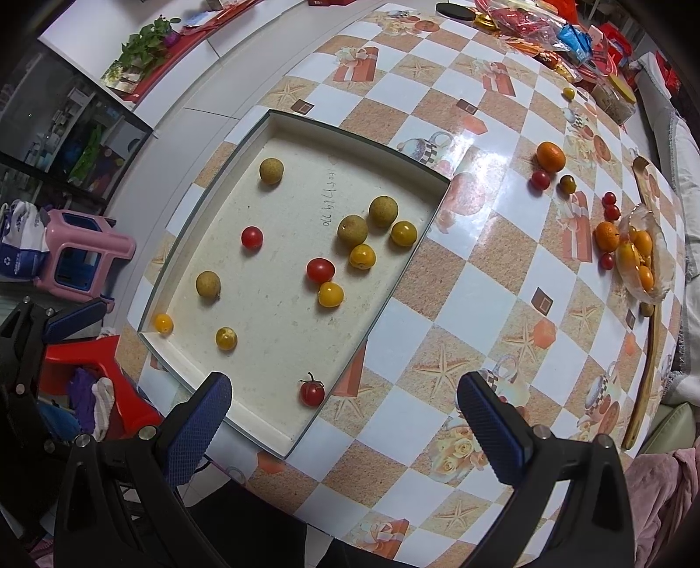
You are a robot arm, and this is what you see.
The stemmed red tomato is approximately 2.5 cm in width.
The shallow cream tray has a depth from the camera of 25.0 cm.
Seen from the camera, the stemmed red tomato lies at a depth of 22.2 cm.
